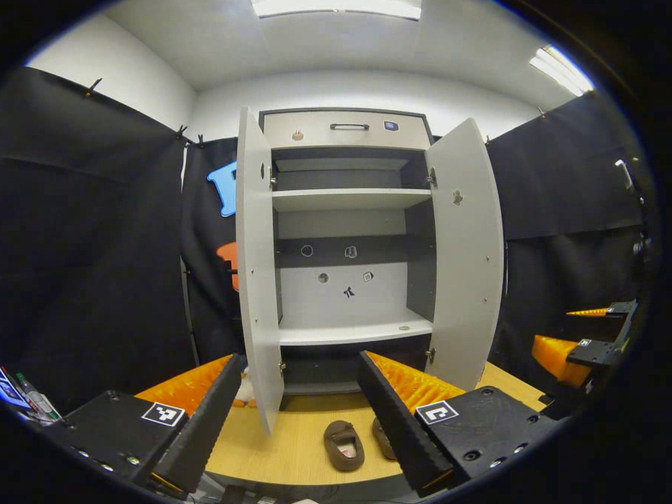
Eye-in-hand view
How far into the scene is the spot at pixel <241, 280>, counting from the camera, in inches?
about 13.6 in

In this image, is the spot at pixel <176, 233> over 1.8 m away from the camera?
no

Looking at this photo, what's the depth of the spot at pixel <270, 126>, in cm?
about 59.3 cm

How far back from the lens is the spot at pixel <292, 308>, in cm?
about 85.9 cm

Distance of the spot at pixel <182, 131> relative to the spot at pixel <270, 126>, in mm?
about 797 mm

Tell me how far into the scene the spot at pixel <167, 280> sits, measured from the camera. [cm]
about 91.7 cm

